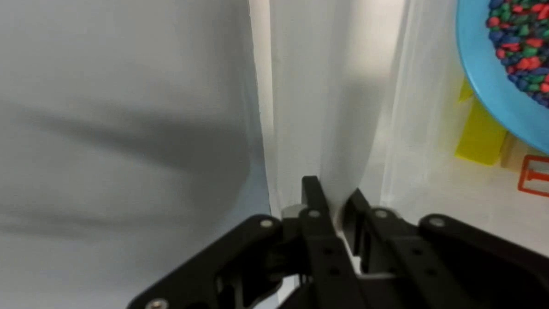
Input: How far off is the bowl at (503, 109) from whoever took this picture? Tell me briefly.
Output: About 21.8 cm.
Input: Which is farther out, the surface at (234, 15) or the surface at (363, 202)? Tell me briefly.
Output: the surface at (234, 15)
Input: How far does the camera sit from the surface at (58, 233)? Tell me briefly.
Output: Estimated at 29.6 cm.
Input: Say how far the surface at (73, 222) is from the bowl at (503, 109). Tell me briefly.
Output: About 34.8 cm apart.
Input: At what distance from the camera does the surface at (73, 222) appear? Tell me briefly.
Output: Estimated at 30.1 cm.
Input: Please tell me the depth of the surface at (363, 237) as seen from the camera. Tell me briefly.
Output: Approximately 13.0 cm.
